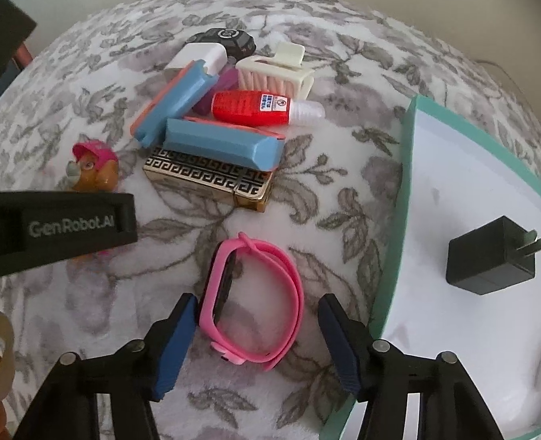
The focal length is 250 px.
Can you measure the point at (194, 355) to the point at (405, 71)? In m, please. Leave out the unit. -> 0.302
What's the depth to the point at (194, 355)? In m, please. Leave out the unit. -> 0.113
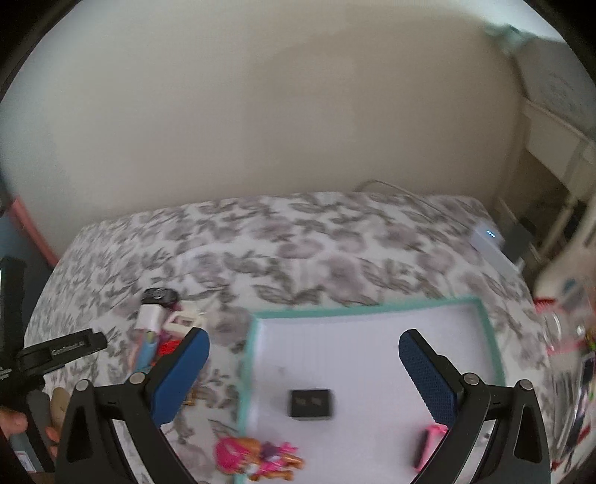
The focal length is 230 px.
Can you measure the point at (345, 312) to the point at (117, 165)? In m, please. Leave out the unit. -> 0.676
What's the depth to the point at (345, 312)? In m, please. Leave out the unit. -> 0.255
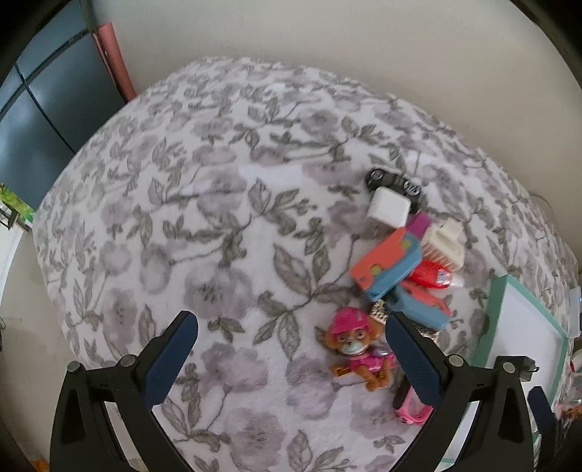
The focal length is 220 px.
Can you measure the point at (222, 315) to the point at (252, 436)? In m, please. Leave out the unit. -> 0.127
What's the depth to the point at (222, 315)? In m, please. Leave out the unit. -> 0.200
